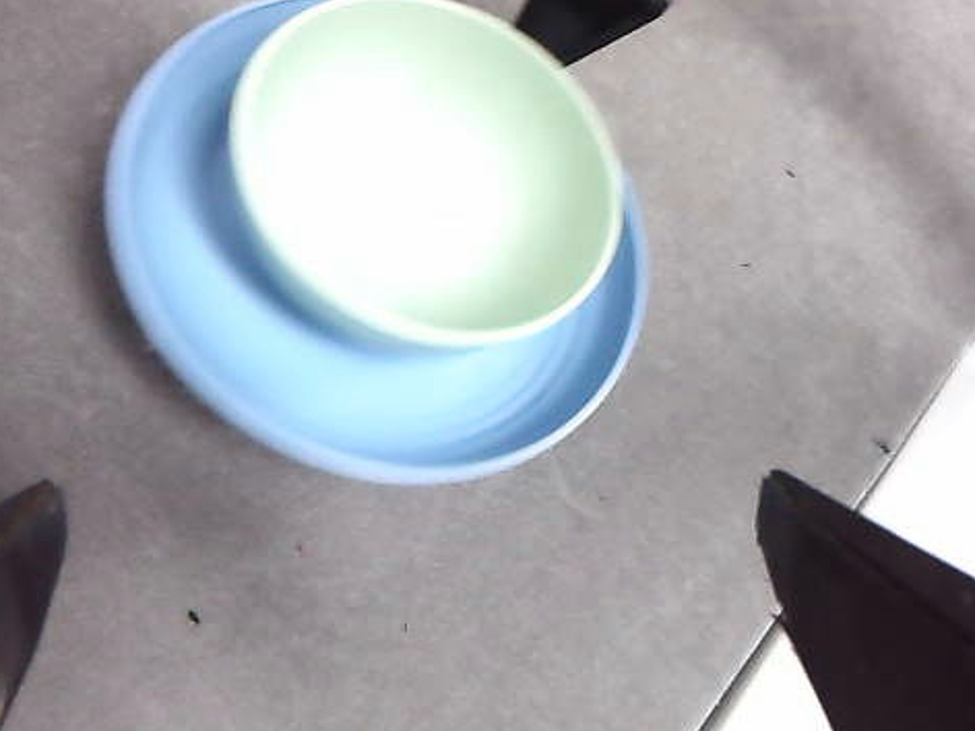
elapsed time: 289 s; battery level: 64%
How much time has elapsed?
The elapsed time is 289 s.
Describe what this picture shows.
A pale green bowl sits in a larger blue dish on a grey surface, with dark gripper fingers at the lower edges.
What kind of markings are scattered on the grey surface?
Small dark specks
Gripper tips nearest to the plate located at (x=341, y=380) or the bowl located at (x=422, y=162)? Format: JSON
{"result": "plate"}
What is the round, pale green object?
It is a bowl.
